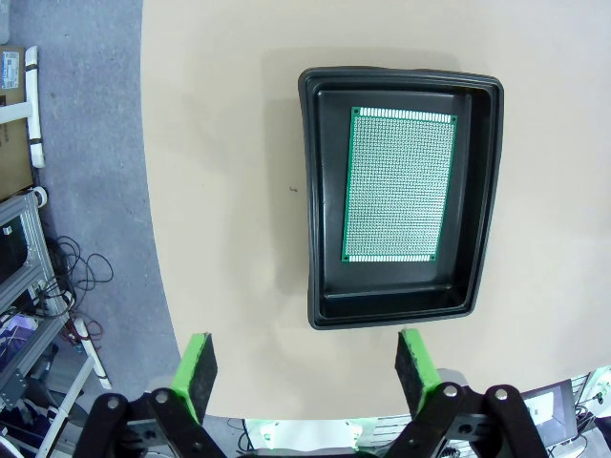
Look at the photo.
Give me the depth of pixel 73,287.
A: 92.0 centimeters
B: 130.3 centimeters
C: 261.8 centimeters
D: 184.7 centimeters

B: 130.3 centimeters

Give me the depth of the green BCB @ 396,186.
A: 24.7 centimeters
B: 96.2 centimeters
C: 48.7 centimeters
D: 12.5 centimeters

A: 24.7 centimeters

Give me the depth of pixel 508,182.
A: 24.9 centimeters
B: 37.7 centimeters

A: 24.9 centimeters

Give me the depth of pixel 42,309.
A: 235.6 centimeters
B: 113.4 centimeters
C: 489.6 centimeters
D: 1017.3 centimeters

B: 113.4 centimeters

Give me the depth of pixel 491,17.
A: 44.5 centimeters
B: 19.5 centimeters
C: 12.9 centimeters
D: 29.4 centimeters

B: 19.5 centimeters

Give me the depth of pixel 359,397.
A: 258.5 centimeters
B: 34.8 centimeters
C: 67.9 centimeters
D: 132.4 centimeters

B: 34.8 centimeters

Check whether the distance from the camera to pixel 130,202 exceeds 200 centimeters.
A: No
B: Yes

A: No

